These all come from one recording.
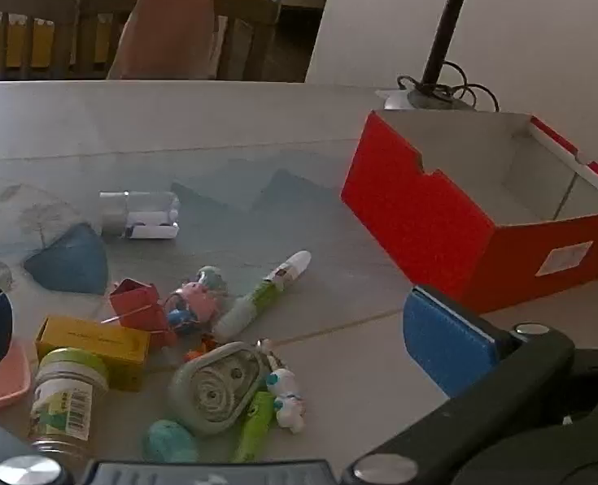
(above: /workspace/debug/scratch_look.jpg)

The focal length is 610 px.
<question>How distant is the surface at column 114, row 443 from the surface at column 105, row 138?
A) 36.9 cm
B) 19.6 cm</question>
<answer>A</answer>
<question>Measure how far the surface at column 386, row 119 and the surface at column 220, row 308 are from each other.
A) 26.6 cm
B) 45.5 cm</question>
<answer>A</answer>
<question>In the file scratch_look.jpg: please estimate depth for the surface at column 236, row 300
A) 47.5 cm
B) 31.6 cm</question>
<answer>A</answer>
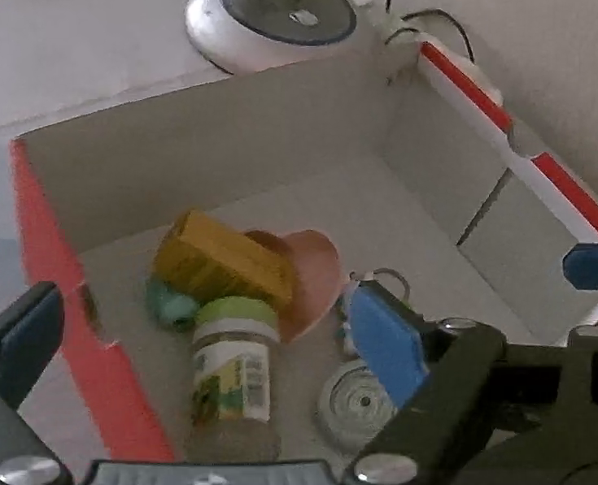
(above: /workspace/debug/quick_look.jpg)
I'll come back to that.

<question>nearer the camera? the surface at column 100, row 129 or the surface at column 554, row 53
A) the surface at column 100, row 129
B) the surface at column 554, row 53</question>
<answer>A</answer>
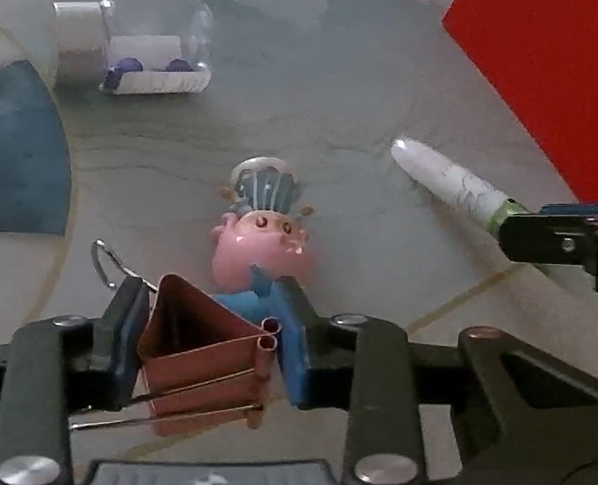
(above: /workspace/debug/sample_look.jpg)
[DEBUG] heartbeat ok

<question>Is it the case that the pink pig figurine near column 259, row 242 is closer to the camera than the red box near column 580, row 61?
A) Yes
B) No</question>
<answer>A</answer>
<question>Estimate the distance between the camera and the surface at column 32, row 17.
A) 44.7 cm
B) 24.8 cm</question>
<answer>B</answer>
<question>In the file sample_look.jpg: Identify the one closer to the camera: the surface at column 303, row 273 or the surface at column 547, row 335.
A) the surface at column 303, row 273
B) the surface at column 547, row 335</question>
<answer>A</answer>
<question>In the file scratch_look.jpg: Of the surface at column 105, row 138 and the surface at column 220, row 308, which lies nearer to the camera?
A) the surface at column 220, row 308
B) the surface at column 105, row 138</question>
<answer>A</answer>
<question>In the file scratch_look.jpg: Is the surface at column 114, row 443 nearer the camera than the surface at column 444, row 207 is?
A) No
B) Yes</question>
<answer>B</answer>
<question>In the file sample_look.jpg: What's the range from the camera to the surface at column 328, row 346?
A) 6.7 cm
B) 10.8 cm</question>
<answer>B</answer>
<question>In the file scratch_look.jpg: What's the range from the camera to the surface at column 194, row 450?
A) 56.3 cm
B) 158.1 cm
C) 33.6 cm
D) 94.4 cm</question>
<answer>C</answer>
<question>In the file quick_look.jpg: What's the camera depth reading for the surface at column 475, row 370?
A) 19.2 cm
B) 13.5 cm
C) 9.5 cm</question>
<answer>C</answer>
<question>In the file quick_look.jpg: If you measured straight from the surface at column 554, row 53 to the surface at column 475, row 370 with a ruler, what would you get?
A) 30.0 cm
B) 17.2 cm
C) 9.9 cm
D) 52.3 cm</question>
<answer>D</answer>
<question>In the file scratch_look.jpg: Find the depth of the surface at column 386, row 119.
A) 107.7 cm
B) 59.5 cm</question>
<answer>B</answer>
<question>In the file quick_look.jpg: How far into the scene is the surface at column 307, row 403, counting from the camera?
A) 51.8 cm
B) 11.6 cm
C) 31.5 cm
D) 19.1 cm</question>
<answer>C</answer>
